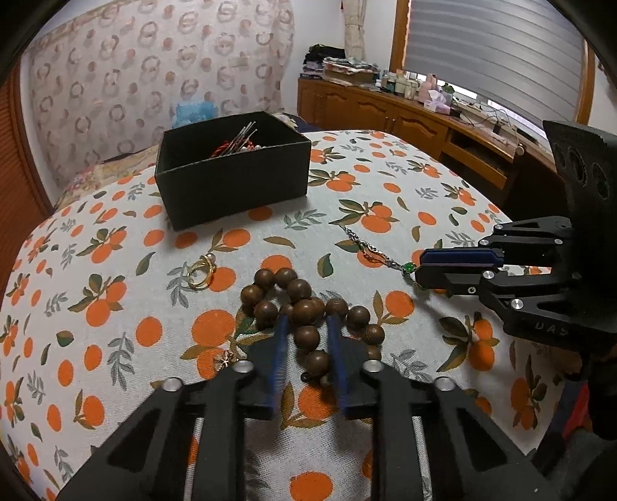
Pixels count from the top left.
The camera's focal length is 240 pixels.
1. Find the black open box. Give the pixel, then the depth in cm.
x=231, y=185, 18 cm
